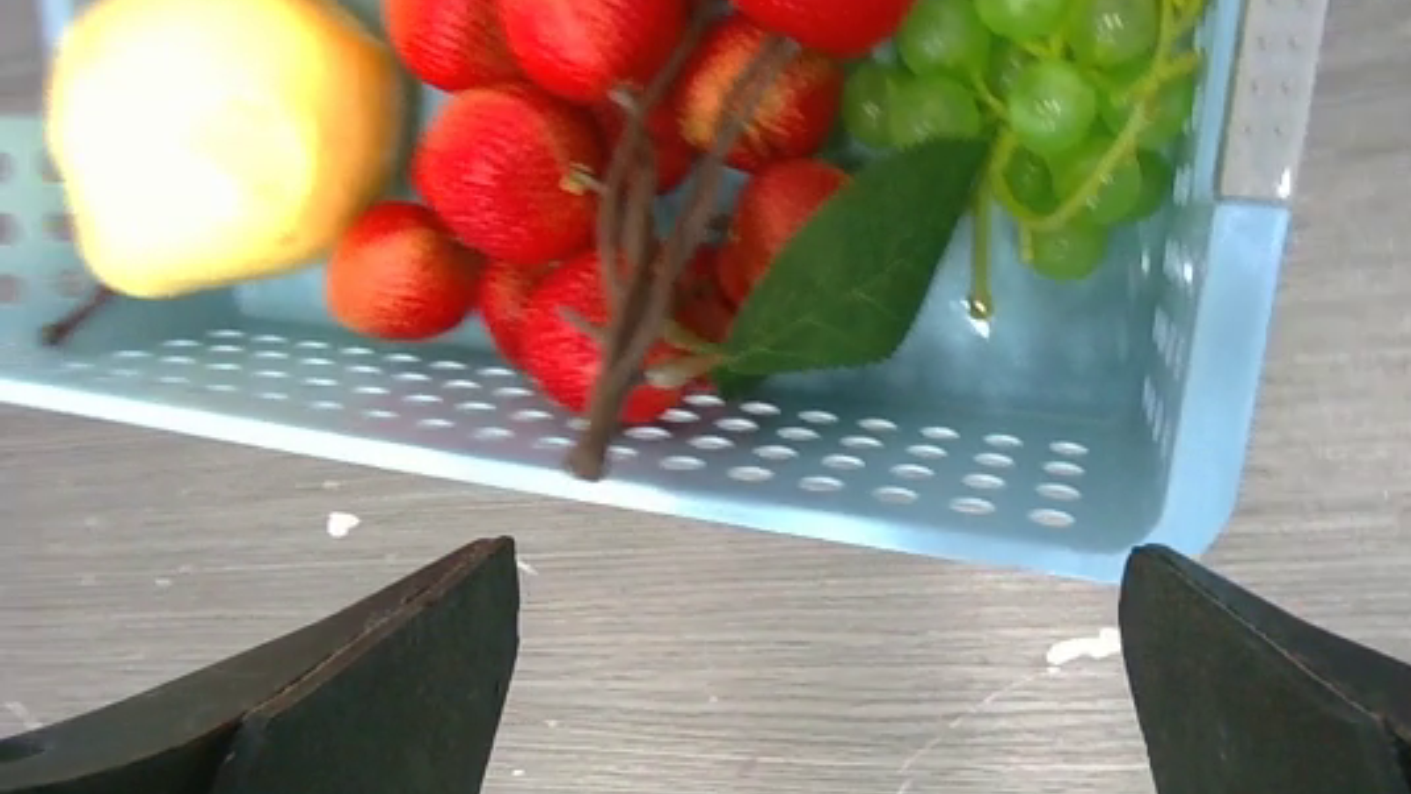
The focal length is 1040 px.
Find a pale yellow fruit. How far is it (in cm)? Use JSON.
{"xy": [212, 125], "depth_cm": 23.0}
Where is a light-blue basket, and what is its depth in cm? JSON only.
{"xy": [871, 470], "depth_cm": 21.1}
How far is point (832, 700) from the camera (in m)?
0.292
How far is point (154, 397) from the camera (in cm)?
23.4
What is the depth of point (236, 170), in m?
0.234
